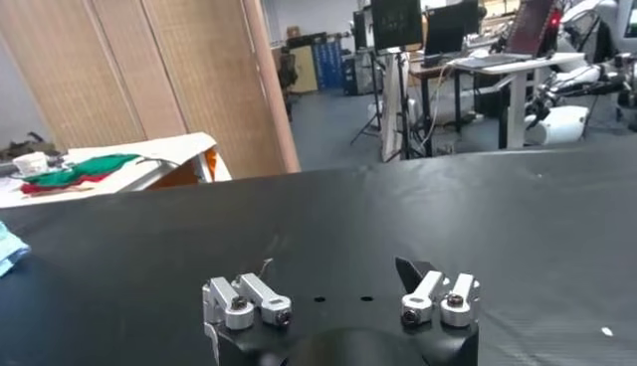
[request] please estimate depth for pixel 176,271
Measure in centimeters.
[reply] 42.5 cm
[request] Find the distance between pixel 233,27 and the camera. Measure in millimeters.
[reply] 1810 mm
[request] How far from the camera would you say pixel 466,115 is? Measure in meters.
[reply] 3.526 m
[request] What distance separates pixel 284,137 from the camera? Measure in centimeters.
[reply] 175.3 cm
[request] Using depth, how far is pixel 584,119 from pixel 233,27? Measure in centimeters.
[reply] 254.0 cm
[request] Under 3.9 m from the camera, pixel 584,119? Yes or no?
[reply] yes
